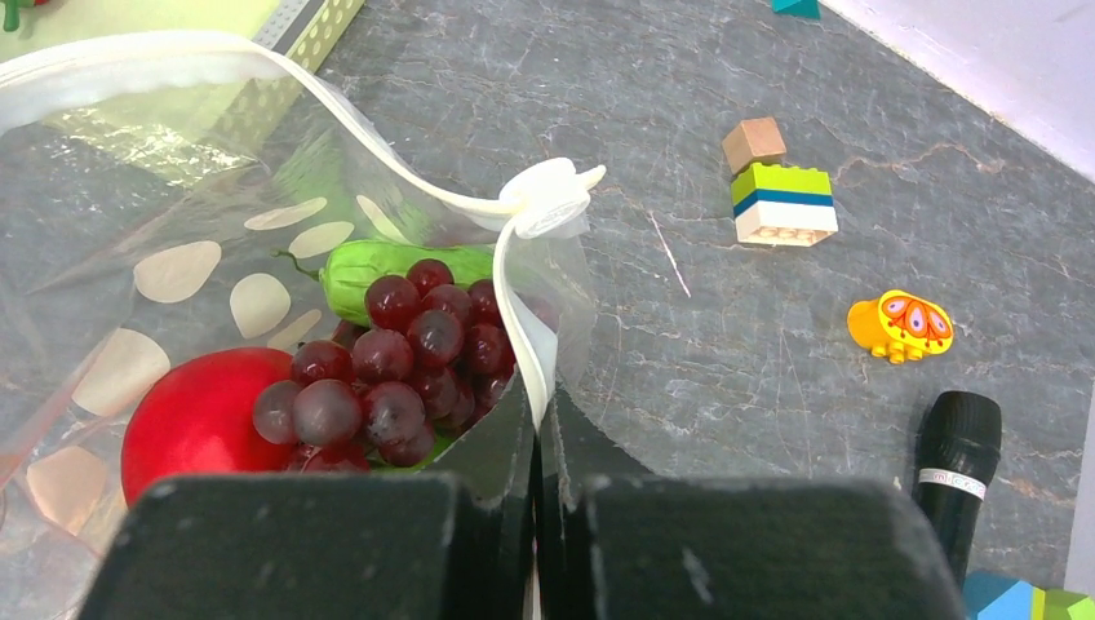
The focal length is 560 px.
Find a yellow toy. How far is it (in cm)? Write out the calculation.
Location: (899, 326)
Endpoints: (889, 291), (909, 359)
Apparent size = sqrt((909 - 889)**2 + (359 - 291)**2) = 71 px
Physical size ~ 5.2 cm
Depth = focal length * physical size / apparent size = 560 * 5.2 / 71 = 41.0 cm
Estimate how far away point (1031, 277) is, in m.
0.478
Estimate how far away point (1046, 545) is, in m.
0.410
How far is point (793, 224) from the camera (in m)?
0.396
